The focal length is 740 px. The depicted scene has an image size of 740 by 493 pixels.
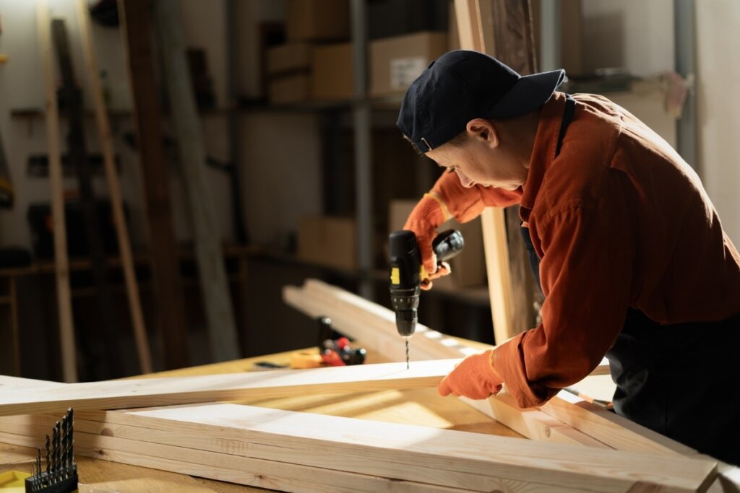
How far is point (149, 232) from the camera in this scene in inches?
162

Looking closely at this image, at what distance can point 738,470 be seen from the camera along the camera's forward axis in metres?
1.28

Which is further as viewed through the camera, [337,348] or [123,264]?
[123,264]

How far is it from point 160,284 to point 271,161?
5.20 feet

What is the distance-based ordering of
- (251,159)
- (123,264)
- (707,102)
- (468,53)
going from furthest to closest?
(251,159) → (123,264) → (707,102) → (468,53)

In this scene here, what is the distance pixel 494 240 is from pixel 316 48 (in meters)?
2.88

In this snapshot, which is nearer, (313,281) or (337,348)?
(337,348)

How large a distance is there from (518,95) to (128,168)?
3.85 m

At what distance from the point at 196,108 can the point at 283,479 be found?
3.56 meters

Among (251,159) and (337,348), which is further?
(251,159)

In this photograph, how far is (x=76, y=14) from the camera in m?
4.60

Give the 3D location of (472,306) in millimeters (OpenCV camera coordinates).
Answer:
(514, 299, 3691)

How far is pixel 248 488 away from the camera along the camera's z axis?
1.52 meters

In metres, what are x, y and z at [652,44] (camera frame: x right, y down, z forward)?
(1.24, -0.89, 3.24)

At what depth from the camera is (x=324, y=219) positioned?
4605 mm

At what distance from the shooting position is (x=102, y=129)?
14.0 ft

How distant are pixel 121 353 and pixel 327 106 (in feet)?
6.77

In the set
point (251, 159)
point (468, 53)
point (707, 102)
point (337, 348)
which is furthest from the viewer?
point (251, 159)

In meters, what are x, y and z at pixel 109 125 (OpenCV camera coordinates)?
(-1.65, -0.77, 4.69)

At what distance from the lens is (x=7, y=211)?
4.50 m

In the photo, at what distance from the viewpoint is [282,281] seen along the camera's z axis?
5.41m

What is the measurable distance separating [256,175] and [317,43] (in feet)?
3.75

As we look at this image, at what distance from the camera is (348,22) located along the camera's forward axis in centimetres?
470
